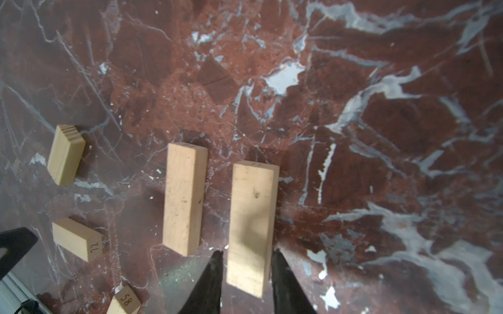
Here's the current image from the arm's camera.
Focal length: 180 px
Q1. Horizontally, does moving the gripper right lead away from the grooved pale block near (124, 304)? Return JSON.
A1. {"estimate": true}

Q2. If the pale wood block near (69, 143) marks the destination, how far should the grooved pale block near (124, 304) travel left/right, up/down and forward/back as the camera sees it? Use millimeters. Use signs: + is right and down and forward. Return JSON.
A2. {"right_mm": -62, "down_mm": -150, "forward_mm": 7}

